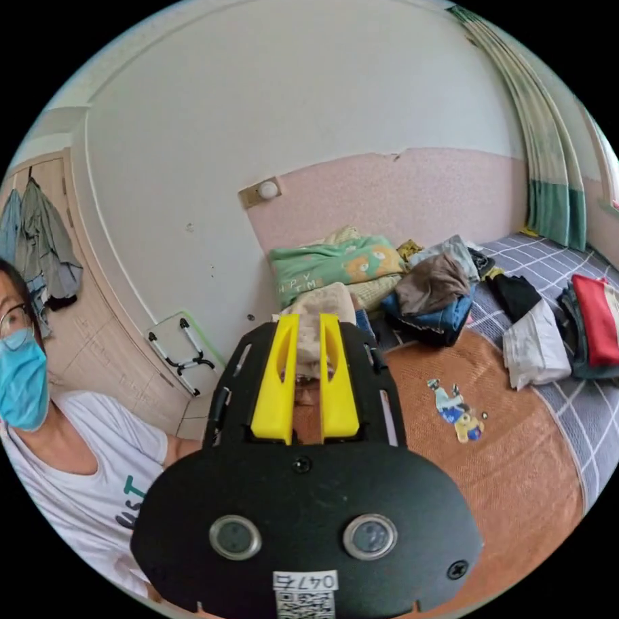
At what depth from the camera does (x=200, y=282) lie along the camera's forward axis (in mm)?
1084

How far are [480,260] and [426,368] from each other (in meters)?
0.42

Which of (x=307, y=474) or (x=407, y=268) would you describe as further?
(x=407, y=268)

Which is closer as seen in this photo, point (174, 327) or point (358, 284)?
point (358, 284)

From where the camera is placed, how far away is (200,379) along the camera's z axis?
4.903ft

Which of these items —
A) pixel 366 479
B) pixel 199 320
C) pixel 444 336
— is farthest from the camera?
pixel 199 320

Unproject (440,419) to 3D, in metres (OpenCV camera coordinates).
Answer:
(0.289, 0.238, 0.323)

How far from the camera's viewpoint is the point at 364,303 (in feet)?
2.19

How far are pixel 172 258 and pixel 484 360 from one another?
1521 mm

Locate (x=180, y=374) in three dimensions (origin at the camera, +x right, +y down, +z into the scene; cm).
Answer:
(-116.8, 56.1, 145.2)

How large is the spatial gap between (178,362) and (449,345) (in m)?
1.82

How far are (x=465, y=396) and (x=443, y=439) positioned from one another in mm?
126

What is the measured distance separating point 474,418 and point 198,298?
1.41m

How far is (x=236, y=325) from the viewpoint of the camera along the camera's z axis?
1.24 meters

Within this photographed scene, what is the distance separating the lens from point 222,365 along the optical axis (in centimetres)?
142.3

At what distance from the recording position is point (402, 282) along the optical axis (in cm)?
60.7

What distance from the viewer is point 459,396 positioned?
0.34m

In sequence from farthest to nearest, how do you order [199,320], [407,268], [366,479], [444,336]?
[199,320], [407,268], [444,336], [366,479]

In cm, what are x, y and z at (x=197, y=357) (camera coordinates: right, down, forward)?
(-90.2, 37.2, 137.7)

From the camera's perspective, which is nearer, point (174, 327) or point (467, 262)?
point (467, 262)

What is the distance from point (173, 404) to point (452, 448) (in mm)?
1972

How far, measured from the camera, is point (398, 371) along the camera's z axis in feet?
1.56

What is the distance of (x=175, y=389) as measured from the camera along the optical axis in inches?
57.25
